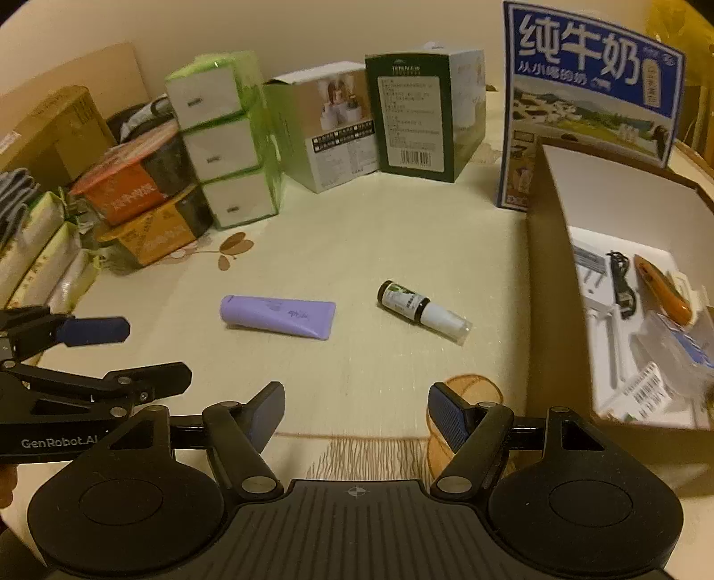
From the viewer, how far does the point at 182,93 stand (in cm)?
30.7

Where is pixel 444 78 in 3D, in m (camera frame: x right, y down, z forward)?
(0.117, -0.305, 0.353)

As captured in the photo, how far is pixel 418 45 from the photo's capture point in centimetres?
82.3

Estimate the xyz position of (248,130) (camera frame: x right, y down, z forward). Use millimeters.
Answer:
(-138, -228, 369)

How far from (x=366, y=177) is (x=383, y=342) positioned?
0.33 meters

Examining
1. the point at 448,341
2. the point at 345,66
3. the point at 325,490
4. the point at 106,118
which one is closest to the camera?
the point at 325,490

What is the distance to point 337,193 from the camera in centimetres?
48.6

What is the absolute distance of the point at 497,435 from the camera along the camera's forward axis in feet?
0.25

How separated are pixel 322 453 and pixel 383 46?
3.768ft

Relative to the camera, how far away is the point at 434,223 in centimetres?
39.9

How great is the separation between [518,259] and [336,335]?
0.700 ft

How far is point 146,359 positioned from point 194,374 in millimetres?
77

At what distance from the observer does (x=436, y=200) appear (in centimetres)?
43.6

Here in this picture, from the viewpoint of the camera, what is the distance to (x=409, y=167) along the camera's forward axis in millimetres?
486

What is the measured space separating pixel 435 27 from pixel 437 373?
109.5 cm

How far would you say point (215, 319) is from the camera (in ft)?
1.11

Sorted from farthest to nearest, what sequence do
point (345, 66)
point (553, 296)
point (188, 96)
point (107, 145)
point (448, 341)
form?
point (107, 145)
point (345, 66)
point (188, 96)
point (448, 341)
point (553, 296)

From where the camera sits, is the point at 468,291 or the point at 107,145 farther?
the point at 107,145

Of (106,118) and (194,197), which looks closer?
(194,197)

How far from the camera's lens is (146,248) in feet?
1.39

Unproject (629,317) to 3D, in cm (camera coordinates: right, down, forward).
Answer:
(27.7, 0.9, 25.4)

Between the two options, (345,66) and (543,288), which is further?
(345,66)
